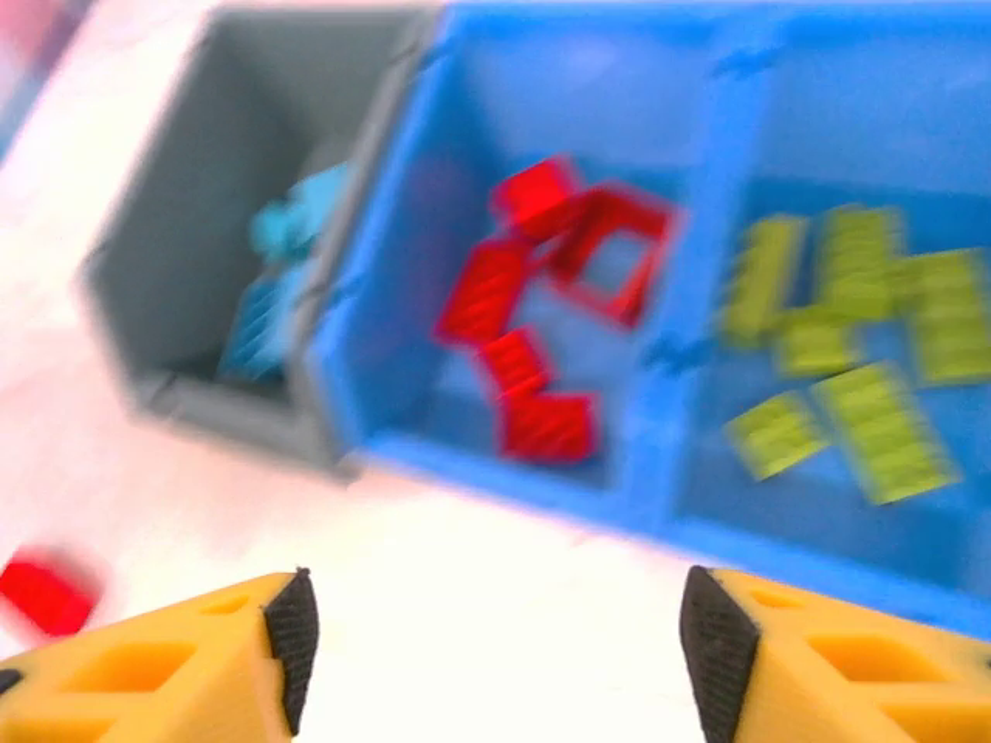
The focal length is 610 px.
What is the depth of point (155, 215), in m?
0.346
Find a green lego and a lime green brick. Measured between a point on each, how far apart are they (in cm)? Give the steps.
Green lego: pixel (776, 434), depth ≈ 29.0 cm
Lime green brick: pixel (765, 267), depth ≈ 30.4 cm
Offset in the image plane ≈ 8.3 cm
Depth offset = 30.4 − 29.0 = 1.4 cm
Straight-line distance = √(offset in the image plane² + depth offset²) = √(8.3² + 1.4²) = 8.4 cm
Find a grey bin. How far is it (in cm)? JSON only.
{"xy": [287, 93], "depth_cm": 40.7}
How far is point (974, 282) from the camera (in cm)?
28.7
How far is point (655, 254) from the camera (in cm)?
33.2
